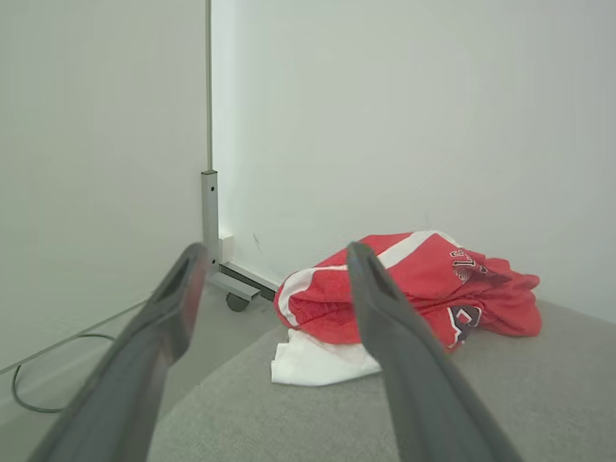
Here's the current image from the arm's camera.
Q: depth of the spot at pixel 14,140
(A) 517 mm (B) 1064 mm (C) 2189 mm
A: A
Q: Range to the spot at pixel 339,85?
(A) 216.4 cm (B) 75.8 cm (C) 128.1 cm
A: B
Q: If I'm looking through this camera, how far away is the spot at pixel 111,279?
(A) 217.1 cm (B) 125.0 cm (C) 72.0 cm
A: C
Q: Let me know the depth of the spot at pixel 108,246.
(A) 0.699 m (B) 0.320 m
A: A
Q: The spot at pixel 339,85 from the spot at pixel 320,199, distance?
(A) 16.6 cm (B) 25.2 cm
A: B
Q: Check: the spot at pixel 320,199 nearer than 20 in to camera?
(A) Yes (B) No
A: B
